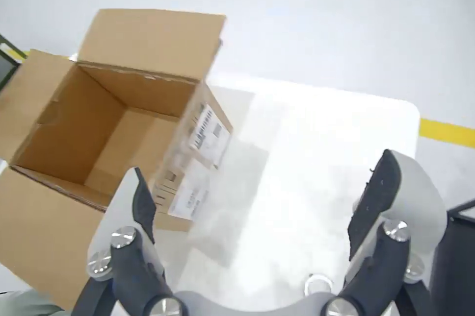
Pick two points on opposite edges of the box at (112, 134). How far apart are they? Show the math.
Actual size ~ 47.4 cm
Endpoints: (16, 274), (196, 13)
Size in pixels = sqrt((196 - 16)**2 + (274 - 13)**2) = 317 px
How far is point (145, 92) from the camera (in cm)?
47.6
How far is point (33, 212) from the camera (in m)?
0.335
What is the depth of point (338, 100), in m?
0.499
